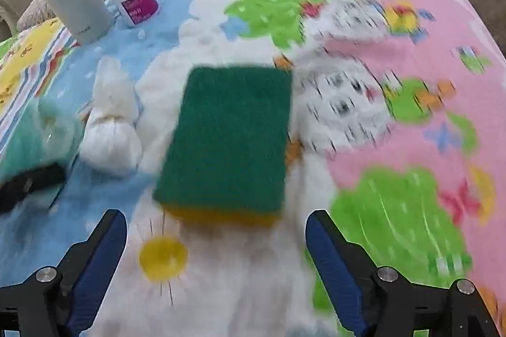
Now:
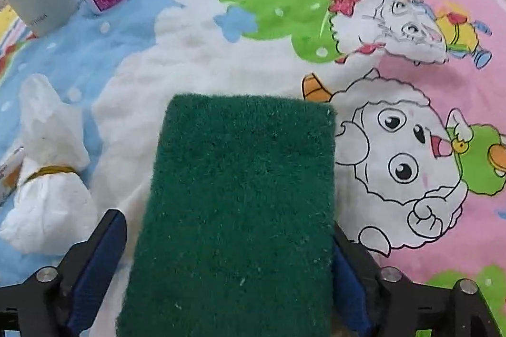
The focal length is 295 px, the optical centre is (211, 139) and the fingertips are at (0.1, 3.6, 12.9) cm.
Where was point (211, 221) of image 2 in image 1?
[212, 138]
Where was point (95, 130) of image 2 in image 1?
[138, 99]
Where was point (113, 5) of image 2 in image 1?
[145, 19]
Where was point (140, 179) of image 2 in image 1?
[168, 126]
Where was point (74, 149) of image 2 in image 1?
[129, 105]
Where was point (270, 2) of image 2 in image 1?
[259, 12]
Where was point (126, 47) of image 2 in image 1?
[158, 47]
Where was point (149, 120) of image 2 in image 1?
[174, 90]
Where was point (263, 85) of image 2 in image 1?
[249, 63]
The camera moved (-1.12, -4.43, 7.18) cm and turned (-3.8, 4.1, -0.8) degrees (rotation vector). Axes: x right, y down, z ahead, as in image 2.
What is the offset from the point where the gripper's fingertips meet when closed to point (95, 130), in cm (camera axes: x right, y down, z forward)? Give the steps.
Same point in image 1: (138, 99)
Lens distortion: small
Without the rotation = (138, 99) rotated by (3.8, -4.1, 0.8) degrees = (115, 77)
Disparity in y = 77 - 130 = -53 px
Pixels from centre = 77 - 139 = -62 px
Depth = (focal length · move down - pixels from centre · move ahead) / disparity = (295 · (-4.43) - (-62) · 7.18) / (-53) = (-1306.85 - (-445.16)) / (-53) = -861.69 / (-53) = 16.3 cm
Right of the camera ≈ -6.8 cm
Down from the camera ≈ -0.5 cm
From the fingertips = (right, down, depth) - fingertips = (-6.8, -0.5, 16.3) - (0.1, 3.6, 12.9) = (-6.9, -4.1, 3.4) cm
Is that point where the fingertips would close? no
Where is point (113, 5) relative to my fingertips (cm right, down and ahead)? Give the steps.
Same point in image 1: (145, 19)
Lens distortion: too large to triangulate
Depth by eye ≈ 24.7 cm
Right of the camera ≈ -9.3 cm
Down from the camera ≈ -12.7 cm
From the fingertips = (right, down, depth) - fingertips = (-9.3, -12.7, 24.7) - (0.1, 3.6, 12.9) = (-9.4, -16.3, 11.8) cm
Is that point where the fingertips would close? no
